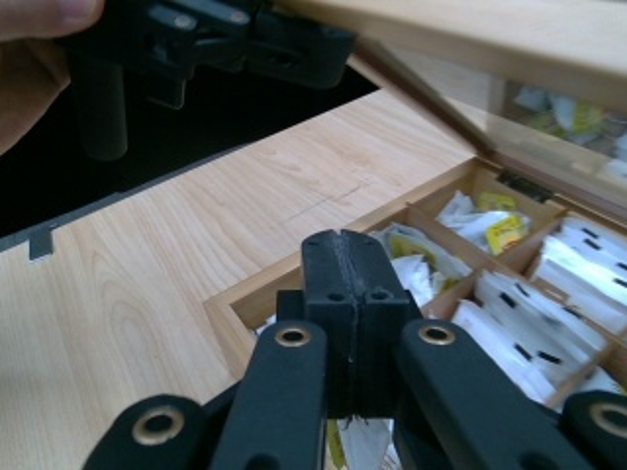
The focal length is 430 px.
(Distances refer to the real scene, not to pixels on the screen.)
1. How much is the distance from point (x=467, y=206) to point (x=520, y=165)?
0.043 m
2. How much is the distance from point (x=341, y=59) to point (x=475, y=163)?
0.185 m
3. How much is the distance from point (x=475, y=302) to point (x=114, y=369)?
0.246 m
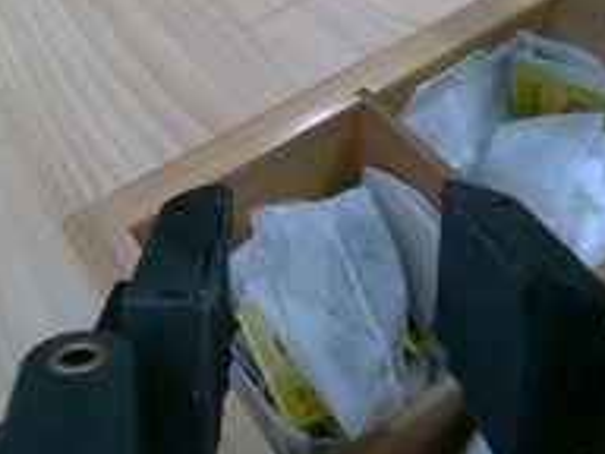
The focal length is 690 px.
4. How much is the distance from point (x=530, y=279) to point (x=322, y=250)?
0.087 m
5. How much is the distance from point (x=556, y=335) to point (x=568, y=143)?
0.106 m
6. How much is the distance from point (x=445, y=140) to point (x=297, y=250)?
0.065 m
